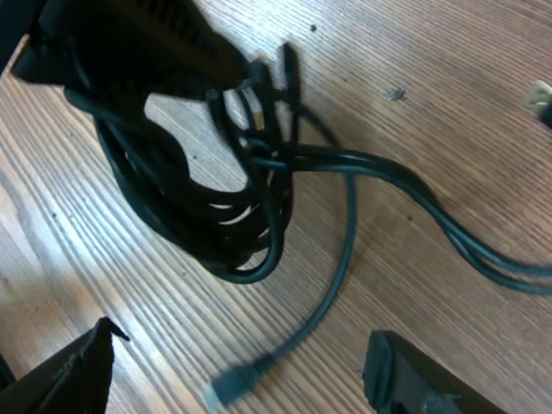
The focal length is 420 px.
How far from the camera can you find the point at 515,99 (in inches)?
9.58

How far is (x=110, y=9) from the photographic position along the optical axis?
117 millimetres

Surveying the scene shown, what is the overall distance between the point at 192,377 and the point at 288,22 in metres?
0.261

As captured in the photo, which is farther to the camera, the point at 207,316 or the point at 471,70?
the point at 207,316

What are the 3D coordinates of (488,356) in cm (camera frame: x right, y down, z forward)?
(11.5, 8.1, 23.7)

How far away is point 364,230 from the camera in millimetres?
265

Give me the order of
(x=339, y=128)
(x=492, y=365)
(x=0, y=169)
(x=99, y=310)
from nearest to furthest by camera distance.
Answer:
(x=492, y=365) → (x=339, y=128) → (x=99, y=310) → (x=0, y=169)

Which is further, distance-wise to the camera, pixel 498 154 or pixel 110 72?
pixel 498 154

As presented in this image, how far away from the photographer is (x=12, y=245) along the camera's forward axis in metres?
0.369

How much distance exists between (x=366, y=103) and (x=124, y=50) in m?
0.174

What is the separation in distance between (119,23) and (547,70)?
0.754ft

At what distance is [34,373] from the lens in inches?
2.65

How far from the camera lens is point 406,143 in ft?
0.856

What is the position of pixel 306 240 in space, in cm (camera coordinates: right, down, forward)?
(1.9, 2.2, 27.7)

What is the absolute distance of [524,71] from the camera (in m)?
0.243

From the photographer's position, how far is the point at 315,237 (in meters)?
0.275

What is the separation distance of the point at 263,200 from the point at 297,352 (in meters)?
0.121

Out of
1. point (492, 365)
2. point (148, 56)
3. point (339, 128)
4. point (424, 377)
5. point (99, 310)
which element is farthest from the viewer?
point (99, 310)

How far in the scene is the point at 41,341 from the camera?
34.7 centimetres

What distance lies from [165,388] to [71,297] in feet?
0.373

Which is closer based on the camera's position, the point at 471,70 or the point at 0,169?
the point at 471,70

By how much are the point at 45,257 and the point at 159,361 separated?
5.65 inches

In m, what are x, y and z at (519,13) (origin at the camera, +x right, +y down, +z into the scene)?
(0.139, -0.111, 0.246)
